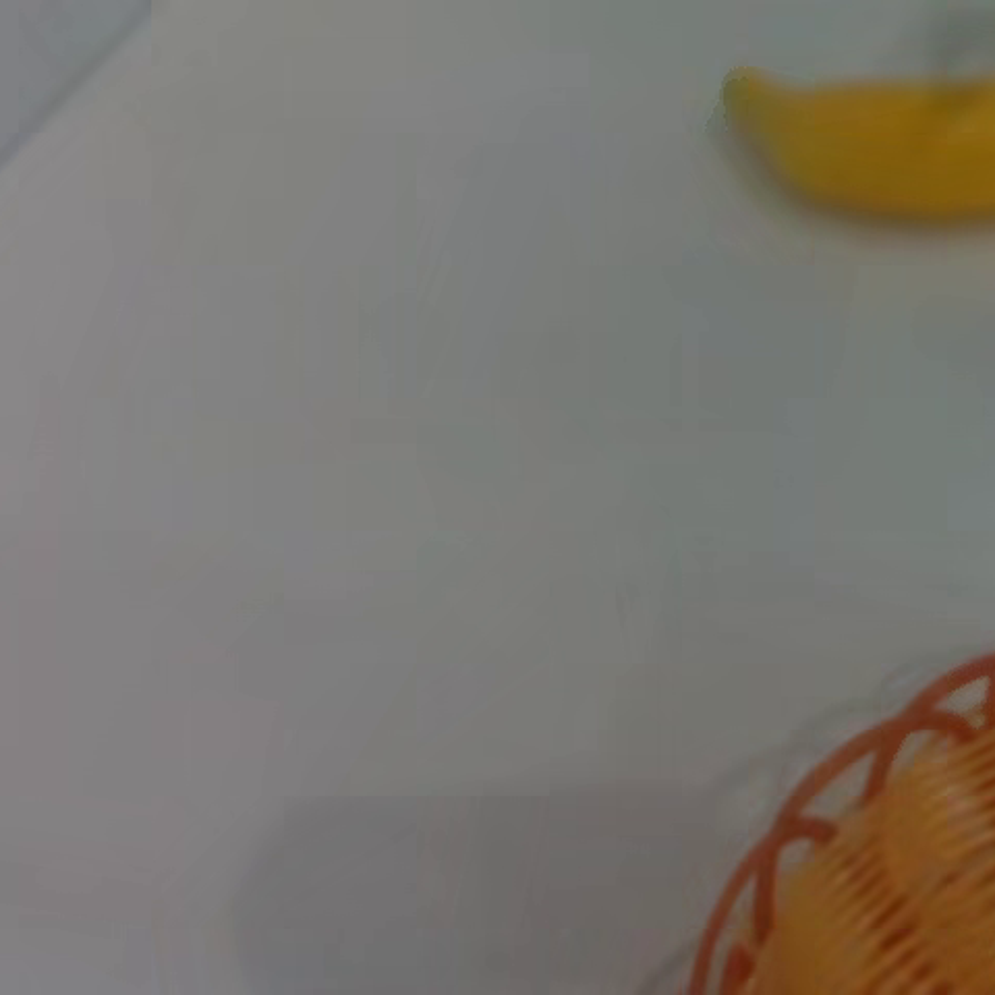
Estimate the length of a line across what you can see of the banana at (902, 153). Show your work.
Physical span ≈ 4.1 cm
Endpoints: (900, 84), (904, 220)
Apparent span = √((904 − 900)² + (220 − 84)²) = 136 px
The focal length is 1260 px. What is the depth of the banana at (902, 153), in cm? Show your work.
Depth = focal length × physical span / apparent span = 1260 × 4.1 / 136 = 38.0 cm
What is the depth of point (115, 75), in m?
0.48
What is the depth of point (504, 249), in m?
0.40
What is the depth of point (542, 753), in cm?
28.1
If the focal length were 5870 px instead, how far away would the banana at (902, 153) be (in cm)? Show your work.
Depth = focal length × physical span / apparent span = 5870 × 4.1 / 136 = 177.0 cm
